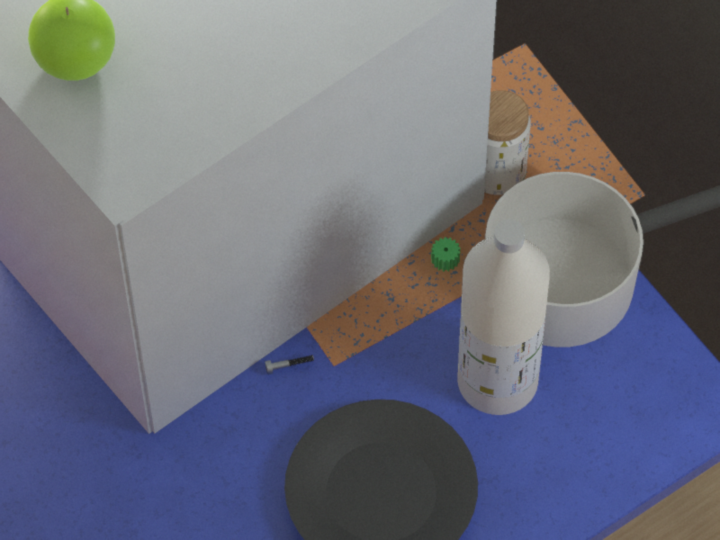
### What is the depth value of the point at 271,319? Roughly is fine.
About 2.9 m

### Report the point-to-point distance between the bottle @ 502,320 and the jar @ 507,142. Roughly is fine.
About 0.3 m

### How far off is the point at 115,187 from whoever took this picture? Roughly is fine.
About 2.6 m

### For this image, determine the depth of the bottle @ 502,320. Roughly is fine.
About 2.7 m

